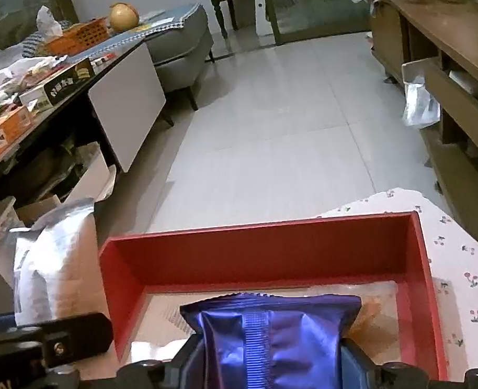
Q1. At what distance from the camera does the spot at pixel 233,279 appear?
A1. 35.8 cm.

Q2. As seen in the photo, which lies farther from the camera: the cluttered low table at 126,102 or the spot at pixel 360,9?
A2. The spot at pixel 360,9.

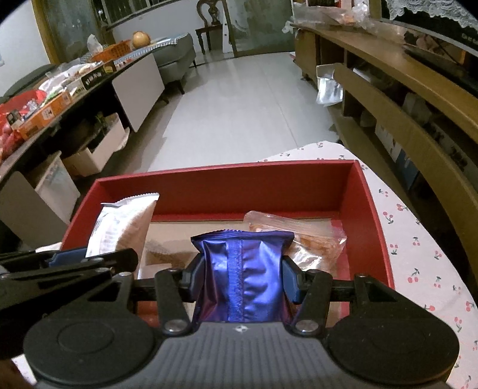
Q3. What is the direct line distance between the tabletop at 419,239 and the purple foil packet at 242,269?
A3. 20.1 cm.

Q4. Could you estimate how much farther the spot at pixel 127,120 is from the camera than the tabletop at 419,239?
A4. 62.4 cm.

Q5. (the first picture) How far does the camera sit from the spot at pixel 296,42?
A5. 238.1 cm.

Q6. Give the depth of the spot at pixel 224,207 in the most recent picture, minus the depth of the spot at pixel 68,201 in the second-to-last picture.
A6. -59.0 cm.

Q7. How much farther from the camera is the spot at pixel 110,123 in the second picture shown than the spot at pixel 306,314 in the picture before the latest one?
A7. 57.6 cm.

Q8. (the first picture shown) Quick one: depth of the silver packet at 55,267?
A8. 14.9 cm.

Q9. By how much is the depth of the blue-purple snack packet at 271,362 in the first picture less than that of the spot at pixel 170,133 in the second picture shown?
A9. 87.8 cm.

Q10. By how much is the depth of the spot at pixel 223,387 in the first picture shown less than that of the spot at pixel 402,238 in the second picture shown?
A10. 6.9 cm.

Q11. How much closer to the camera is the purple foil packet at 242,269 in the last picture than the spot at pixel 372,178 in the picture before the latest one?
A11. 81.4 cm.

